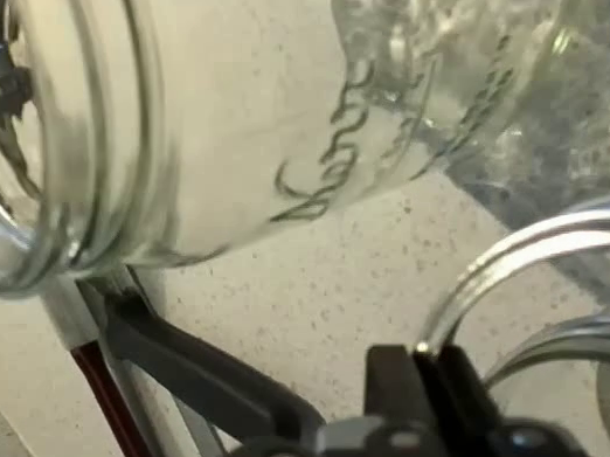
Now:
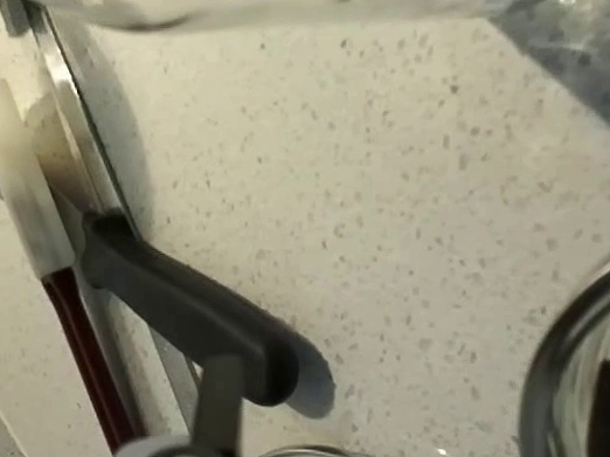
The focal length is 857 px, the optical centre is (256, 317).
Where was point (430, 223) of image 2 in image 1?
[398, 312]
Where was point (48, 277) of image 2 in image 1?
[77, 349]
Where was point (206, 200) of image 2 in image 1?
[210, 286]
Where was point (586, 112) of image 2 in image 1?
[509, 233]
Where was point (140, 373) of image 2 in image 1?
[163, 425]
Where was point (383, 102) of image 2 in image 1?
[352, 216]
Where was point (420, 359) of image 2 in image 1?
hidden
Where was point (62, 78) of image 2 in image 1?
hidden
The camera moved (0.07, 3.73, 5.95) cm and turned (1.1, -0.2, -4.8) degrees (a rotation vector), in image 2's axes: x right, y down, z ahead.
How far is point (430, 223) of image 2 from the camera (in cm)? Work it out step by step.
Same point in image 1: (398, 312)
Lens distortion: small
Corrected for the turn = (398, 312) rotated by (-1.1, 0.2, 4.8) degrees = (400, 340)
Shift in y = 340 - 223 = 117 px
Pixels from centre = 340 - 317 = 23 px
Depth = (focal length * move down - pixels from centre * move ahead) / shift = (857 * 3.73 - 23 * 5.95) / 117 = (3196.61 - 136.85) / 117 = 3059.76 / 117 = 26.2 cm
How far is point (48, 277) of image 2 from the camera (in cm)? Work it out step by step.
Same point in image 1: (77, 349)
Lens distortion: small
Corrected for the turn = (77, 349) rotated by (-1.1, 0.2, 4.8) degrees = (77, 350)
Shift in y = 350 - 277 = 73 px
Pixels from centre = 350 - 317 = 33 px
Depth = (focal length * move down - pixels from centre * move ahead) / shift = (857 * 3.73 - 33 * 5.95) / 73 = (3196.61 - 196.35) / 73 = 3000.26 / 73 = 41.1 cm
